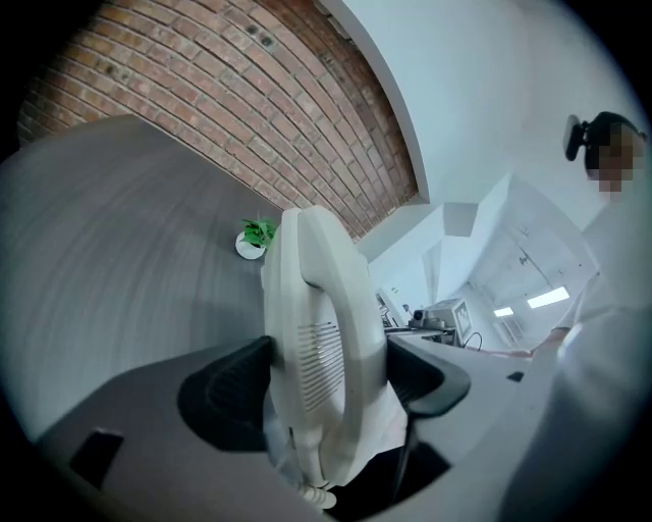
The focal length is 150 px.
**Question:** Estimate depth: point column 276, row 223. Reply in plain English.
**Answer:** In camera coordinates, point column 276, row 223 has a depth of 54cm.

**Question:** Is point column 382, row 272 out past 210cm from the camera? Reply YES or NO.
**Answer:** NO

**Question:** Find the handset and give the pixel.
**Answer:** column 359, row 347

